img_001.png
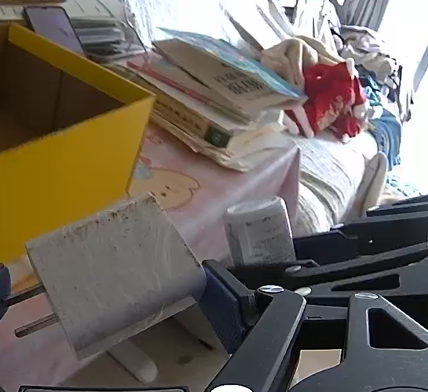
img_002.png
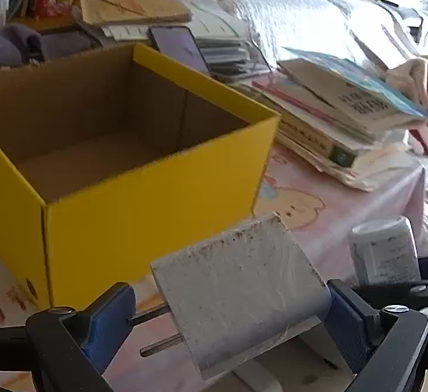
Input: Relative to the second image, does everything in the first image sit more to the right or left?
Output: Left
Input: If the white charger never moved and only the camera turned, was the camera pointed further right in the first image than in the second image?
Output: Yes
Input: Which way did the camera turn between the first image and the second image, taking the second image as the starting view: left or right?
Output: Right
